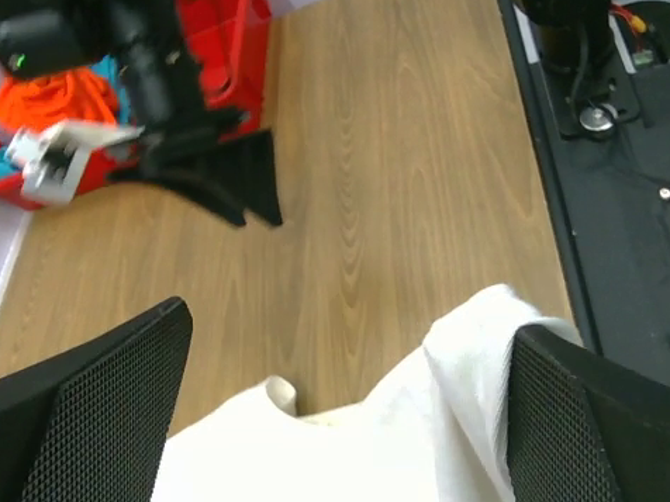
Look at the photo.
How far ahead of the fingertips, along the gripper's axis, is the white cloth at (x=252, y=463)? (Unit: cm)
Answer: 7.0 centimetres or so.
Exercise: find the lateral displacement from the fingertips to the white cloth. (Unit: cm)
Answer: 7.8 centimetres to the left, roughly.
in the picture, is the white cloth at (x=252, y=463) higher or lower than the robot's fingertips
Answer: In the picture, the white cloth at (x=252, y=463) appears lower than the robot's fingertips.
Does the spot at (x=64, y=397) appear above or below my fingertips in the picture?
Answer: The spot at (x=64, y=397) appears below the fingertips in the picture.
